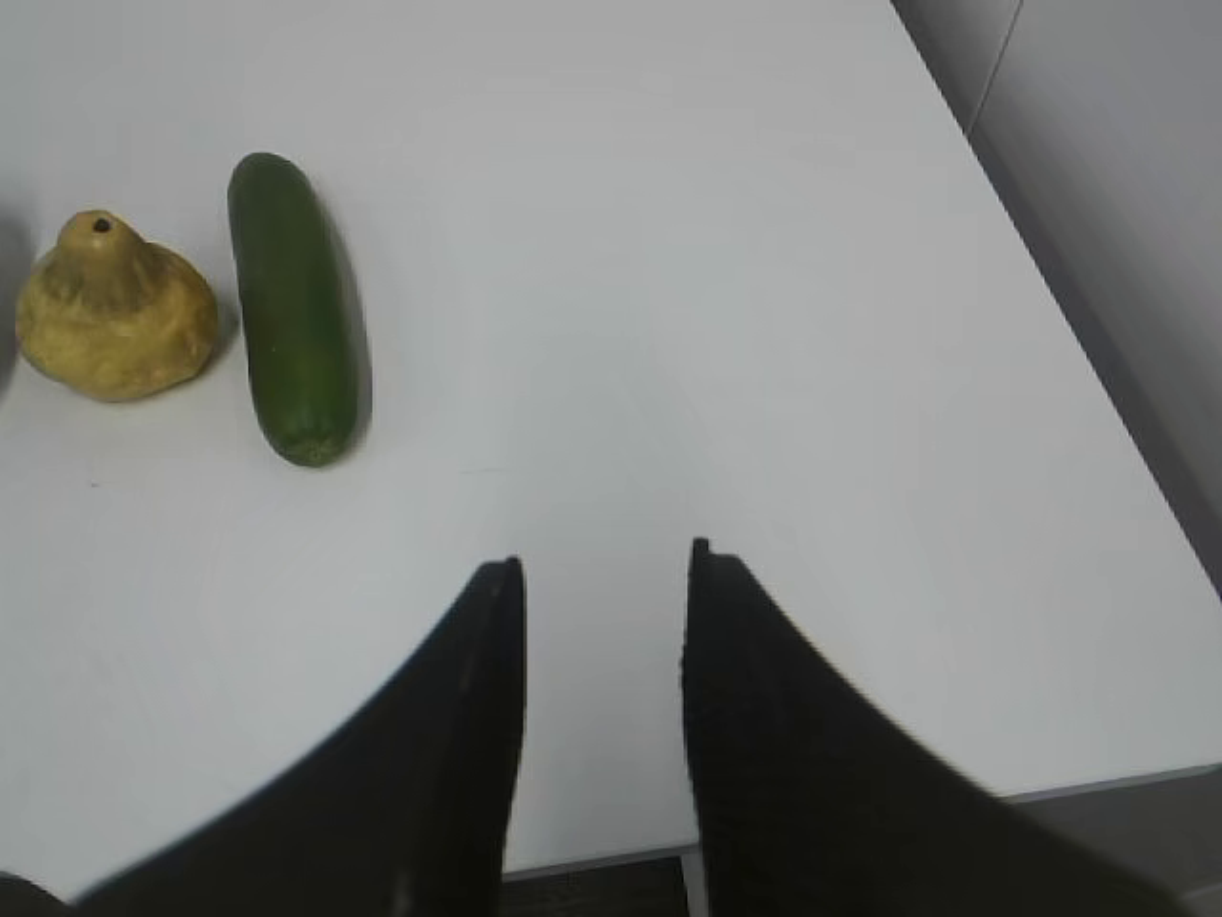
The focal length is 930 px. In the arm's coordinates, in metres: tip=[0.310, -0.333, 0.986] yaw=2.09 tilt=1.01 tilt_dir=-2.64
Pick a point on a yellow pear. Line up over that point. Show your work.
Yellow pear: at (117, 316)
Where the gripper would land: (573, 872)
Gap right in the picture ≈ -0.176 m
Gap up in the picture ≈ 0.190 m
Picture right, in the arm's axes = (cos(yaw), sin(yaw)) = (cos(2.09), sin(2.09)) = (-0.496, 0.868)
Picture up, in the arm's axes = (-sin(yaw), cos(yaw)) = (-0.868, -0.496)
Move = gap right × picture right + gap up × picture up = -0.176 × (-0.496, 0.868) + 0.190 × (-0.868, -0.496) = (-0.078, -0.247) m
New position = tip + move = (0.310, -0.333) + (-0.078, -0.247) = (0.232, -0.580) m
Length of the move = √((-0.078)² + (-0.247)²) = 0.259 m
Lined up before the move (within 0.02 m)? 0.259 ≥ 0.02, so no
